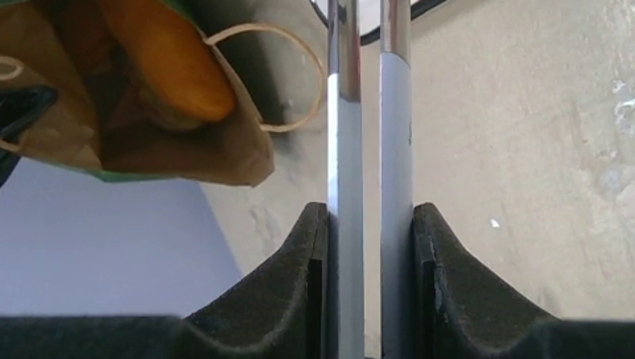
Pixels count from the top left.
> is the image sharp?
No, a bit soft and grainy
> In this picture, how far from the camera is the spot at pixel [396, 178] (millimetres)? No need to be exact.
Around 127 mm
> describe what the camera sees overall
Two long grey gripper fingers with black mounts reach up the middle of the frame over a worn, pale beige surface. At upper left is an open paper bag with something orange inside, and a dark object sits at the left edge. Part of a white object with a black rim shows at the top, and there's a plain bluish-grey area at lower left.
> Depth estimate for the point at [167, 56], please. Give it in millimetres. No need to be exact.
Around 496 mm
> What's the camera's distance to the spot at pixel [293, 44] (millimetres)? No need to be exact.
Around 403 mm
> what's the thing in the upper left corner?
Open brown paper bag with a handle
